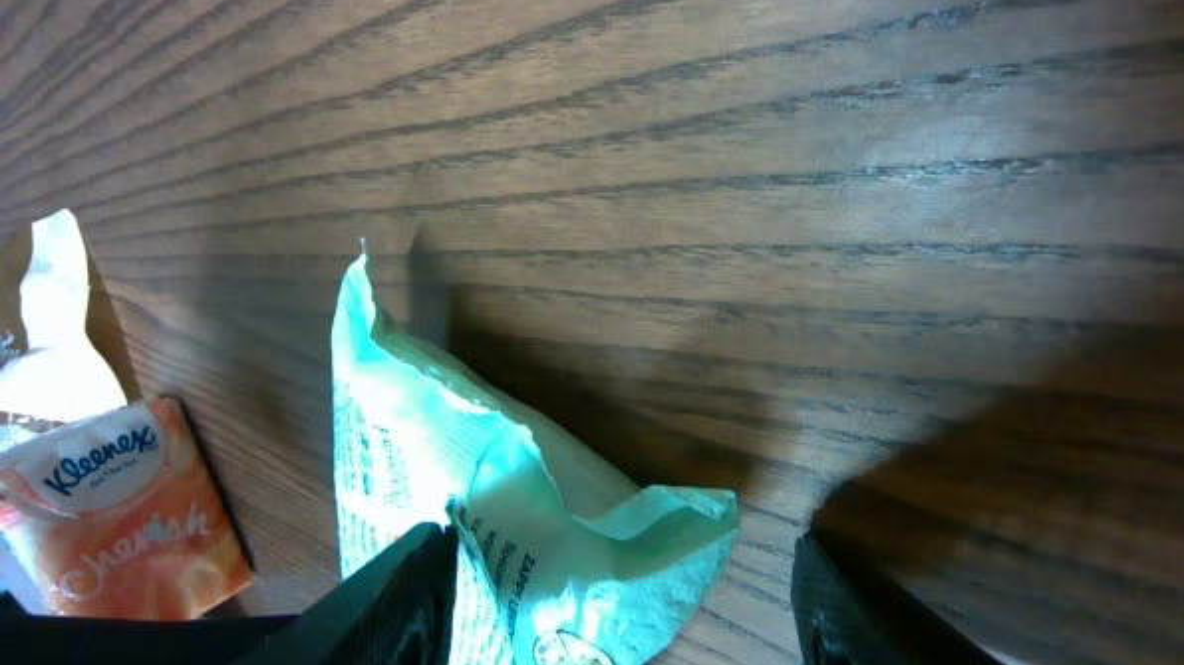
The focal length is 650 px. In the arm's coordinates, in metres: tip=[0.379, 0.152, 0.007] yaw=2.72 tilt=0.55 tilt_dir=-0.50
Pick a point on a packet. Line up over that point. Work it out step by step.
Packet: at (592, 554)
Going straight down, the gripper lands at: (628, 559)
Error right in the picture ≈ -0.002 m
Error up in the picture ≈ 0.006 m
Picture right, in the arm's axes = (cos(yaw), sin(yaw)) = (cos(2.72), sin(2.72)) = (-0.912, 0.409)
Picture up, in the arm's axes = (-sin(yaw), cos(yaw)) = (-0.409, -0.912)
Move = error right * picture right + error up * picture up = -0.002 * (-0.912, 0.409) + 0.006 * (-0.409, -0.912) = (-0.001, -0.006) m
New position = tip + move = (0.379, 0.152) + (-0.001, -0.006) = (0.378, 0.146) m
Distance to move = sqrt((-0.001)^2 + (-0.006)^2) = 0.006 m
Already lined up (within 0.02 m)? 0.006 < 0.02, so yes
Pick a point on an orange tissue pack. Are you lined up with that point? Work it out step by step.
Orange tissue pack: at (116, 527)
Going straight down, the gripper lands at: (628, 559)
Error right in the picture ≈ -0.184 m
Error up in the picture ≈ -0.068 m (as if seen from straight overhead; perspective puts the point's pixel above the landing spot)
Picture right, in the arm's axes = (cos(yaw), sin(yaw)) = (cos(2.72), sin(2.72)) = (-0.912, 0.409)
Picture up, in the arm's axes = (-sin(yaw), cos(yaw)) = (-0.409, -0.912)
Move = error right * picture right + error up * picture up = -0.184 * (-0.912, 0.409) + (-0.068) * (-0.409, -0.912) = (0.196, -0.013) m
New position = tip + move = (0.379, 0.152) + (0.196, -0.013) = (0.575, 0.139) m
Distance to move = sqrt(0.196^2 + (-0.013)^2) = 0.196 m
Lined up (within 0.02 m)? 0.196 >= 0.02, so no
